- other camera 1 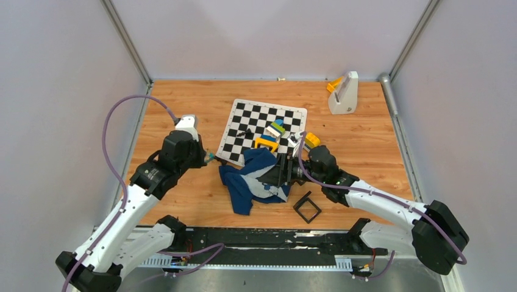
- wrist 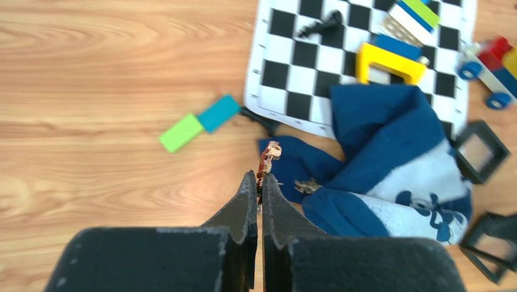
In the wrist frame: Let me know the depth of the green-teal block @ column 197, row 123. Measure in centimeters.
~31.8 centimeters.
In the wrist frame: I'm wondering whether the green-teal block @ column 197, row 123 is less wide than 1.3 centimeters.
No.
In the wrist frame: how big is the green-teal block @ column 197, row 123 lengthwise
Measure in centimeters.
~5.1 centimeters.
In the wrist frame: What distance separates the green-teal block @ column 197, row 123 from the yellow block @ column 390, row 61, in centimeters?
~26.7 centimeters.
